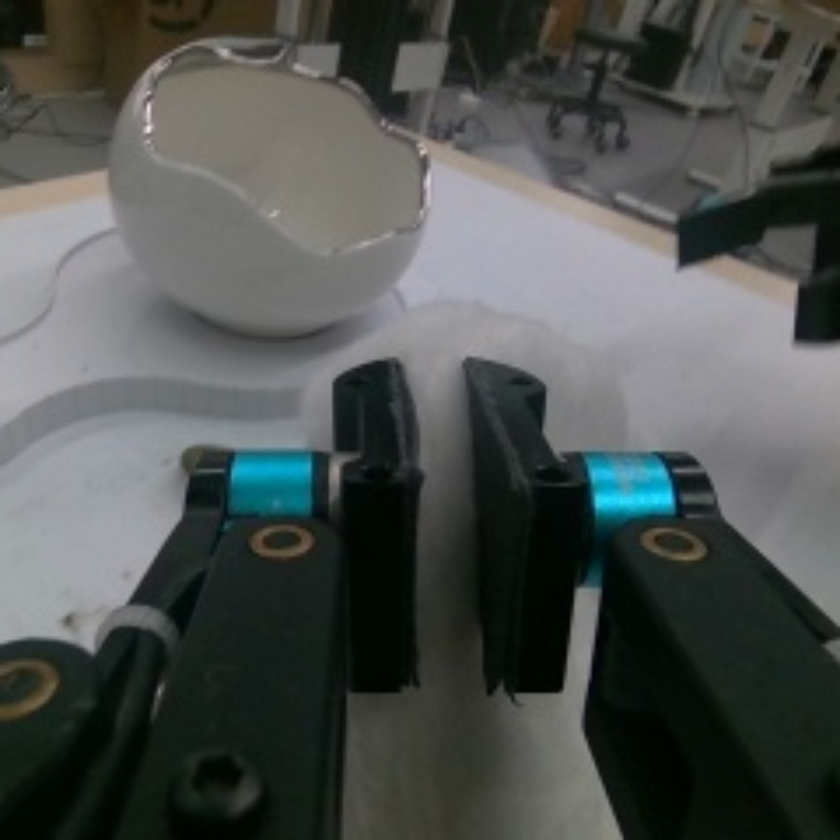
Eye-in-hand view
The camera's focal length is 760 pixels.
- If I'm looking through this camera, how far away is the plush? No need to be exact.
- 10 cm
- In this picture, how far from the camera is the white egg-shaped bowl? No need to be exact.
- 37 cm
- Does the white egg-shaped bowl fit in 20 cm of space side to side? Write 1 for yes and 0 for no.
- 1
